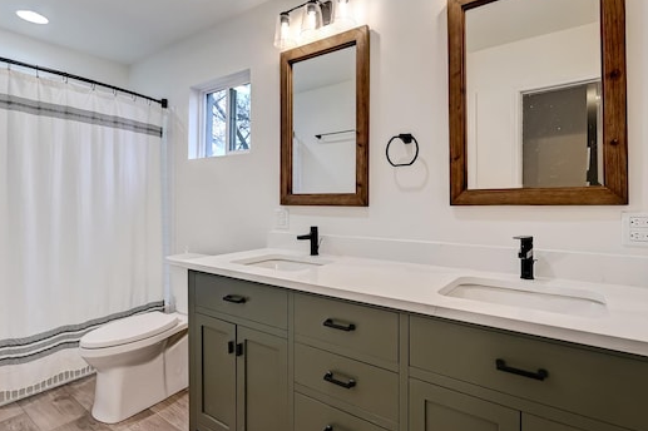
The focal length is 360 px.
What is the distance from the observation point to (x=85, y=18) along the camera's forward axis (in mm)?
2506

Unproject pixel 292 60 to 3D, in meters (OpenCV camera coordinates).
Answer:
(-0.17, -0.86, 2.08)

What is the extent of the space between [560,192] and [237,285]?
1.29 meters

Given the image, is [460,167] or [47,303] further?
[47,303]

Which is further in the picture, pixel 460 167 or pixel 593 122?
pixel 460 167

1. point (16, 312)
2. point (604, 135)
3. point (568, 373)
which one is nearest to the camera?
point (568, 373)

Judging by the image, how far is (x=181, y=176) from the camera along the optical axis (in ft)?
9.29

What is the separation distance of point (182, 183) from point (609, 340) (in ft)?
8.93

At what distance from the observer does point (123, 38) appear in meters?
2.78

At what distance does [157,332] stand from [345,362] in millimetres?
1338

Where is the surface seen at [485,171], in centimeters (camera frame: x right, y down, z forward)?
(66, -18, 144)

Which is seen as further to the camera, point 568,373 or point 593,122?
point 593,122

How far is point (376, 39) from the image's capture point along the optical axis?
176 centimetres

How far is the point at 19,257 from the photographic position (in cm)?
227

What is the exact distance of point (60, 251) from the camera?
2.44 m

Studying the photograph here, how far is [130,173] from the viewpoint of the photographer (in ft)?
9.07

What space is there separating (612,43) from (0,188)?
9.79 feet

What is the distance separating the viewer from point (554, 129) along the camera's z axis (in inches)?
50.8

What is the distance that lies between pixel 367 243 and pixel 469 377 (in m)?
0.91

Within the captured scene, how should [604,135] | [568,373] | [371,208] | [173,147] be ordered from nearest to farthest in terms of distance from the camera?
[568,373] → [604,135] → [371,208] → [173,147]

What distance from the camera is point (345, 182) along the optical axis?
1.86m

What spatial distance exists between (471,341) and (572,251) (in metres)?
0.63

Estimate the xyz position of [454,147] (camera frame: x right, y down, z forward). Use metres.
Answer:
(0.54, -0.28, 1.49)
